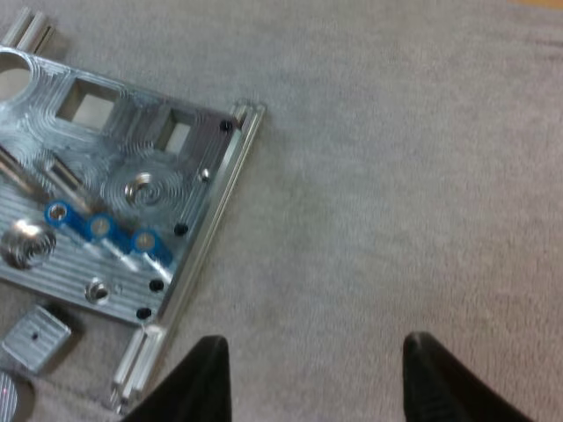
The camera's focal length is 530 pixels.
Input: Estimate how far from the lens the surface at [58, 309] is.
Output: 0.428 meters from the camera.
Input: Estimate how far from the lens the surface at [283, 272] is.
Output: 0.446 meters from the camera.
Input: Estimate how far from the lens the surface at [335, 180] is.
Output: 0.474 meters from the camera.
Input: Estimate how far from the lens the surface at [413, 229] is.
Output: 0.461 meters from the camera.
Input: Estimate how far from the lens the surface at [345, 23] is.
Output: 0.526 meters from the camera.
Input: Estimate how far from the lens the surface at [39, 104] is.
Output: 0.429 meters from the camera.
